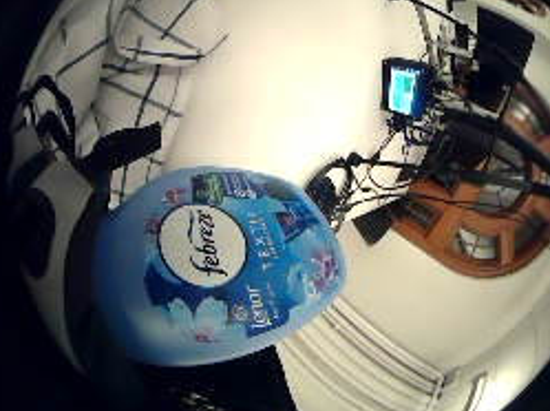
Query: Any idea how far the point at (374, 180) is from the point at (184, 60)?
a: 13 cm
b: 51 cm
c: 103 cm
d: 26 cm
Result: b
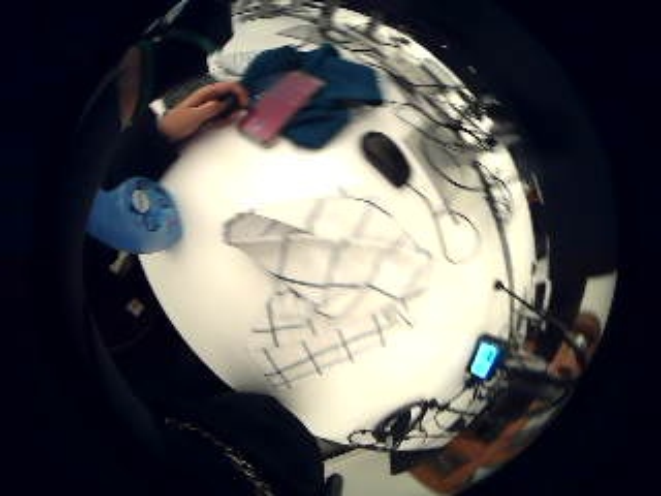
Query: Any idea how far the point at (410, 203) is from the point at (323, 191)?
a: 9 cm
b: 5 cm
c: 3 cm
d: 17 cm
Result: d
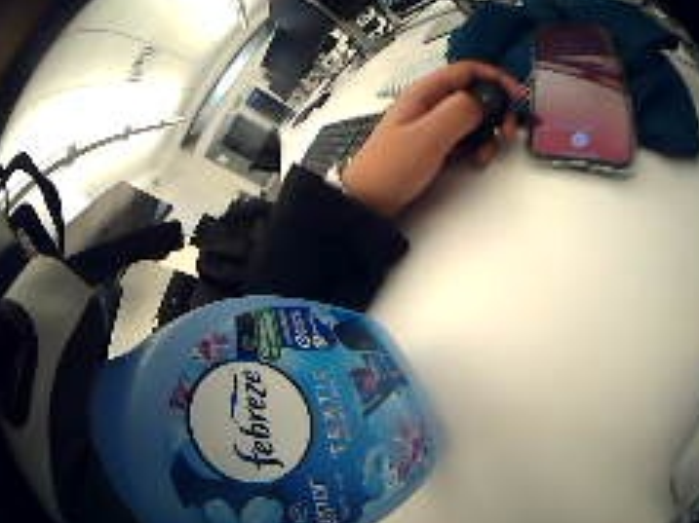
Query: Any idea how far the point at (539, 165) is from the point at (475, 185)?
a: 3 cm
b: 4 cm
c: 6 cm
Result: c
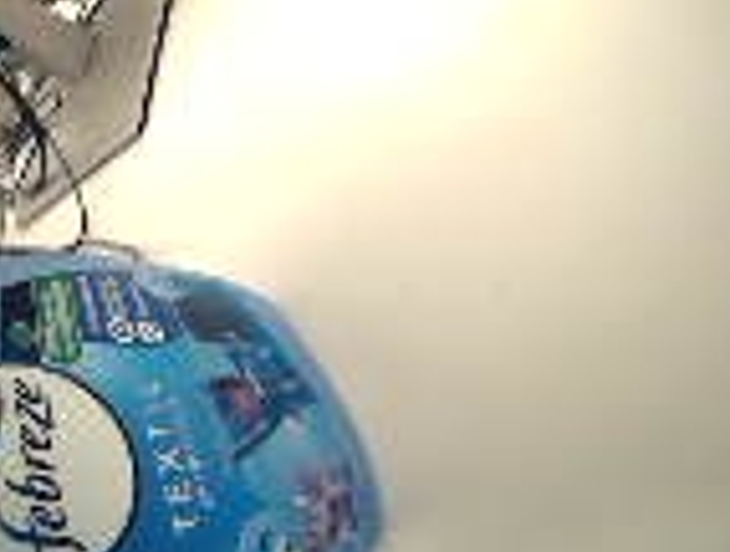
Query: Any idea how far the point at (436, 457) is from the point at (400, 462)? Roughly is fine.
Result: 1 cm.
